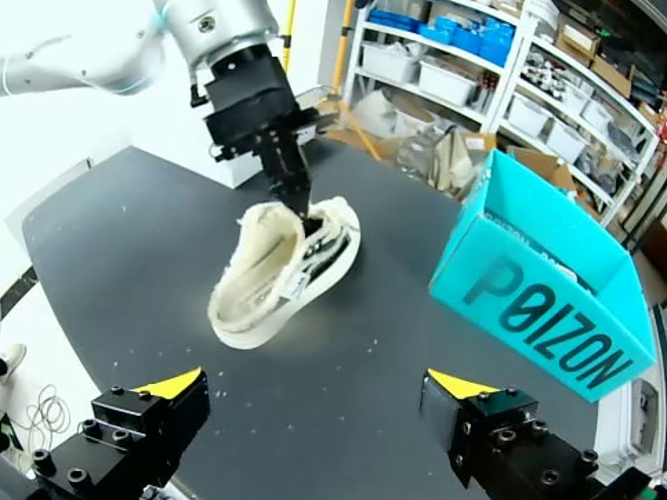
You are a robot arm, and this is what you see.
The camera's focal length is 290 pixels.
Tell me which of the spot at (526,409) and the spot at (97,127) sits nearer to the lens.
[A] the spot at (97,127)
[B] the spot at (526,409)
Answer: [B] the spot at (526,409)
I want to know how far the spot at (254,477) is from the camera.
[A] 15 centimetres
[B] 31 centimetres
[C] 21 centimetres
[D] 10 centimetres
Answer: [C] 21 centimetres
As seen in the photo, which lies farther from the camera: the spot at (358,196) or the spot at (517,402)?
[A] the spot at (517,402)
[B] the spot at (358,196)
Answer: [B] the spot at (358,196)
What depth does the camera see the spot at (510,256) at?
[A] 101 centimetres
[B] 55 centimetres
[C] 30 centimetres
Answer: [C] 30 centimetres
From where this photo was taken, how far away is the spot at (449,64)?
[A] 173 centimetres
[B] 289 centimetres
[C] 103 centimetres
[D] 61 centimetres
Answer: [A] 173 centimetres
